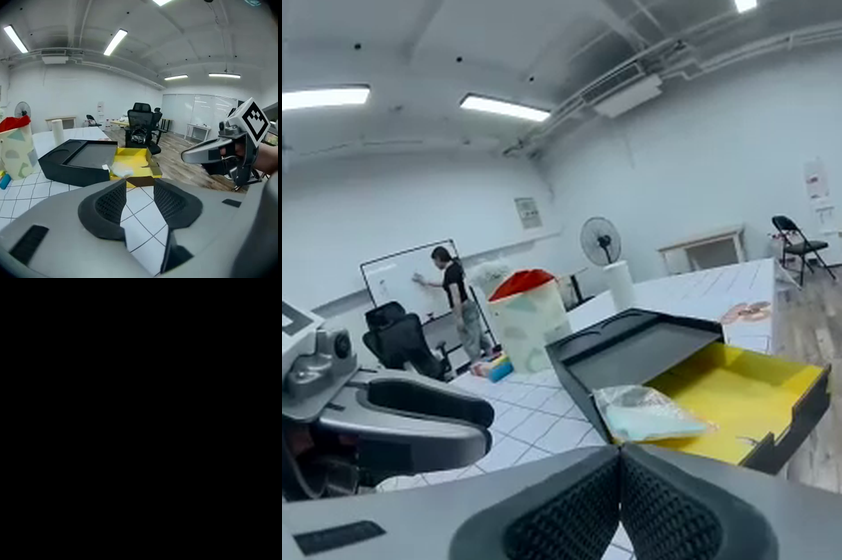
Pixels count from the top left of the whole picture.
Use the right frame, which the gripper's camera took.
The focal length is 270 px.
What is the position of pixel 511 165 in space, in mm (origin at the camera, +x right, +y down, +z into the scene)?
(-938, -2028, 4754)

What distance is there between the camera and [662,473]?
67 millimetres

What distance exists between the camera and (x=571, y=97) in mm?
3359

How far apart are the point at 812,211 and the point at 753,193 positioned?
779mm

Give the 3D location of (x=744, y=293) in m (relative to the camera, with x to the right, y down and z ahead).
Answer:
(0.473, 0.027, 0.599)

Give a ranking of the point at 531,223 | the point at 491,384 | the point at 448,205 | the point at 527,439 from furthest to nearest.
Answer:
1. the point at 531,223
2. the point at 448,205
3. the point at 491,384
4. the point at 527,439

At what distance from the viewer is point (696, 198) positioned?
3.40m

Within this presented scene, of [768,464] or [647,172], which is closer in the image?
[768,464]

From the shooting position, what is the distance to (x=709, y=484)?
0.06 metres

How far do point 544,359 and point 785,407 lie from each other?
494 mm

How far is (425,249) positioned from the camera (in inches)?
135.86

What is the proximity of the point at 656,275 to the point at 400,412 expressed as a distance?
4207mm

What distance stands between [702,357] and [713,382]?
5.7 cm

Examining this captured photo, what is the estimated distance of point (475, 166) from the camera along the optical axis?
426.5 centimetres

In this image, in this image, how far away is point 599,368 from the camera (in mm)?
362

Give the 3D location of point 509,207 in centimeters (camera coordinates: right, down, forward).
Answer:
(-88.8, -119.8, 455.9)

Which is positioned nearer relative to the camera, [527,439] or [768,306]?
[527,439]

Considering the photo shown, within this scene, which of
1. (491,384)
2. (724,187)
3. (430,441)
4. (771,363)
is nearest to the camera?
(430,441)

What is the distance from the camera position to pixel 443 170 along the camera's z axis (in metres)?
3.89

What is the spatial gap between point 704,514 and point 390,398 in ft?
0.70

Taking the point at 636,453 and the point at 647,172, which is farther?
the point at 647,172

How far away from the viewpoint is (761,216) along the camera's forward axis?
2.83 m

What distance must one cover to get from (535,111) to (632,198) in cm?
189.3
